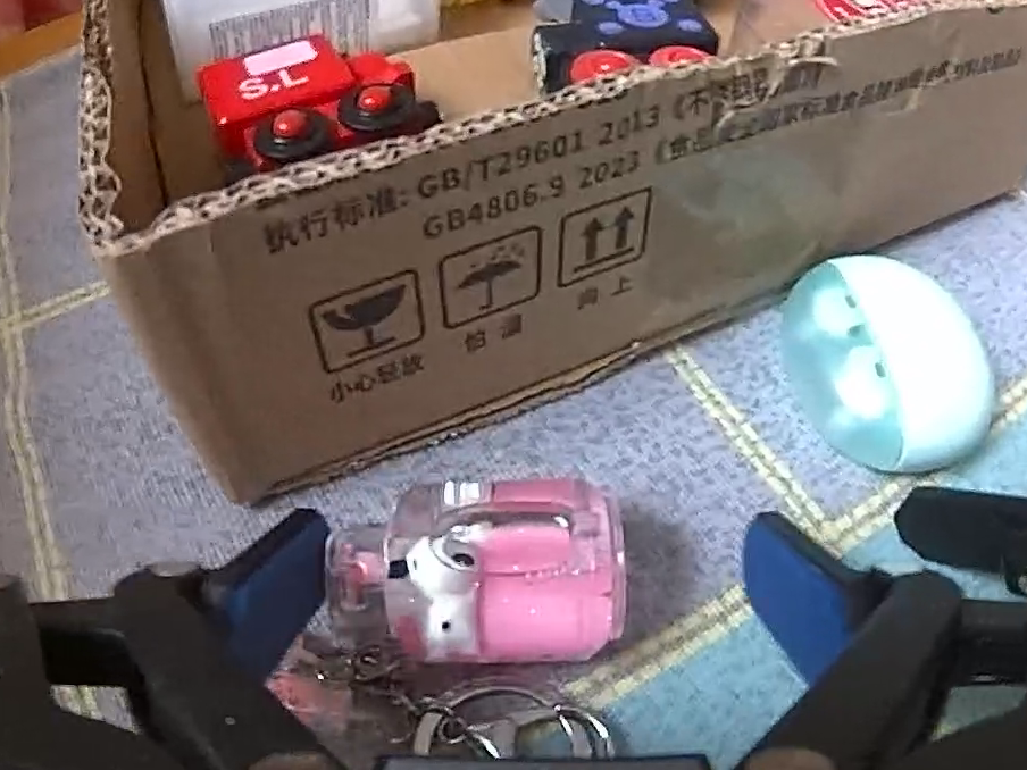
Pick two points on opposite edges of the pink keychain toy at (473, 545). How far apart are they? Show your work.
Real size ~ 3.0 cm
Opposite edges: (472, 481), (477, 664)
Apparent size = sqrt((477 - 472)**2 + (664 - 481)**2) = 183 px
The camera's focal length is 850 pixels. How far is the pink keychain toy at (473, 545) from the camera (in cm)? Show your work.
Depth = focal length * real size / apparent size = 850 * 3.0 / 183 = 13.9 cm
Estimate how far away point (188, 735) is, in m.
0.065
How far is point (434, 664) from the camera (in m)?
0.144
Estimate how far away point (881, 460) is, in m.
0.175
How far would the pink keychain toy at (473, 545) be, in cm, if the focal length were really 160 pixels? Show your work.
Depth = focal length * real size / apparent size = 160 * 3.0 / 183 = 2.6 cm
